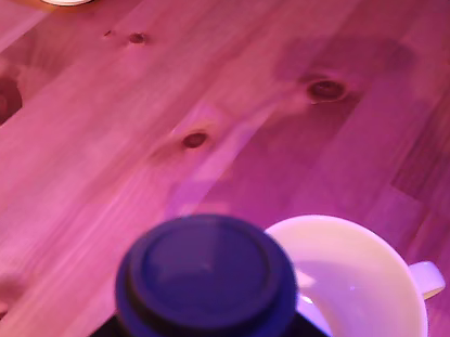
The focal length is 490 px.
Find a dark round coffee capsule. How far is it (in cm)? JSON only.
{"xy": [207, 283], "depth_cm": 8.3}
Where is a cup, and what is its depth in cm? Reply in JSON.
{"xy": [364, 295], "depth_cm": 23.1}
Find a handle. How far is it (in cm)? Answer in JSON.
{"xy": [425, 276], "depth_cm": 22.5}
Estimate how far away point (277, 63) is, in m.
0.365
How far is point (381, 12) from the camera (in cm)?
39.7
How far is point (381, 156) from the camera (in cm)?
33.0
